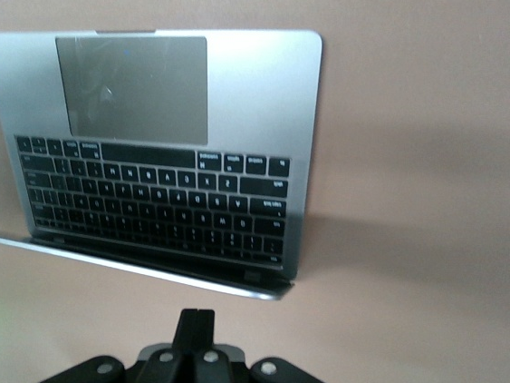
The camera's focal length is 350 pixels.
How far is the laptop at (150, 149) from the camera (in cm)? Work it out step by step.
Physical size: about 20.2 cm
Edges: (150, 32), (150, 271)
Apparent size = 271 - 32 = 239 px
Distance = focal length * physical size / apparent size = 350 * 20.2 / 239 = 29.6 cm
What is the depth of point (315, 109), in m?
0.26
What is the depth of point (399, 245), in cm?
29.2
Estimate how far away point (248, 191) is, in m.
0.30
